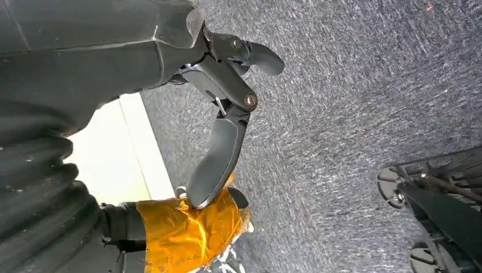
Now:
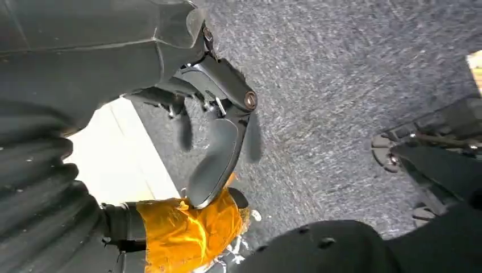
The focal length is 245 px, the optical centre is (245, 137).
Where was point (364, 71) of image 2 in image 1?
[381, 101]
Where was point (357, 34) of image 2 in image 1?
[379, 63]
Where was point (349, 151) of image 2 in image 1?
[353, 178]
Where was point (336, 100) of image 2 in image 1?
[347, 125]
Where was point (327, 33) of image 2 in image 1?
[349, 56]
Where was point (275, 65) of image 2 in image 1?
[291, 80]
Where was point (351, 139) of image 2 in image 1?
[358, 166]
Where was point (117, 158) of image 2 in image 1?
[117, 148]
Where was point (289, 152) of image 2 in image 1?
[292, 169]
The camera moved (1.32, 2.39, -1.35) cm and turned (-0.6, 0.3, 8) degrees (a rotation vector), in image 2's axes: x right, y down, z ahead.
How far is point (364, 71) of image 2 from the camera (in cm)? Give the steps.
Same point in image 1: (381, 101)
Lens distortion: small
Corrected for the turn = (381, 101) rotated by (0.6, -0.3, -8) degrees = (373, 80)
Shift in x = 373 - 364 = 9 px, too small to triangulate
Depth by eye ≈ 56.0 cm
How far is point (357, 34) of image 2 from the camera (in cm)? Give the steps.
Same point in image 1: (379, 63)
Lens distortion: small
Corrected for the turn = (379, 63) rotated by (0.6, -0.3, -8) degrees = (366, 43)
Shift in x = 366 - 357 = 9 px, too small to triangulate
Depth by eye ≈ 54.5 cm
